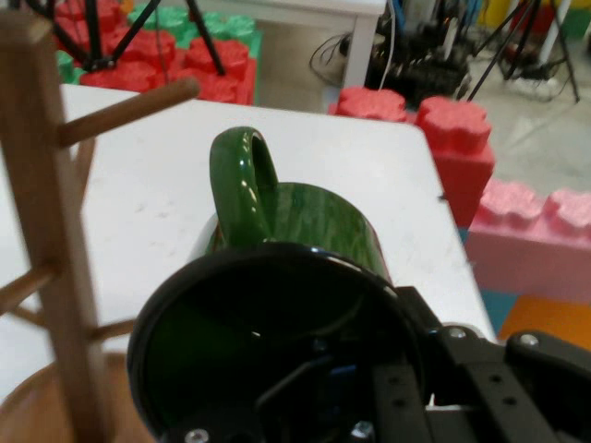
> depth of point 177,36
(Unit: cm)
124.0cm
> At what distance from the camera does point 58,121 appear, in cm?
22.7cm
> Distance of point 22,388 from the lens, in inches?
16.4in
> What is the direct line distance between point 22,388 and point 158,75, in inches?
29.2in
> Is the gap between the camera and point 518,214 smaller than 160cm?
yes
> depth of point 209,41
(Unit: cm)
100.9cm
